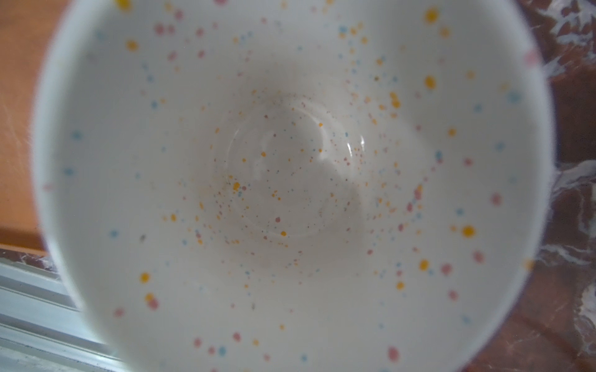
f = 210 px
Prompt: For this photo, is point x=59, y=284 or point x=293, y=143 closer to the camera?
1: point x=293, y=143
2: point x=59, y=284
Response: 1: point x=293, y=143

Prompt: Depth check: which is nearer the camera, point x=300, y=292 or point x=514, y=318?
1: point x=300, y=292
2: point x=514, y=318
Response: 1: point x=300, y=292

Prompt: Measure the straight-line distance from point x=293, y=143 to point x=51, y=349.
1: 18.7 inches
2: 9.3 inches
Response: 2: 9.3 inches

Prompt: Estimate the distance from the camera to point x=529, y=359.
1: 3.6 inches
2: 6.0 inches
3: 2.1 inches
Response: 2: 6.0 inches

Prompt: What's the camera depth reading for point x=60, y=299?
1: 2.8 inches
2: 6.1 inches
Response: 2: 6.1 inches

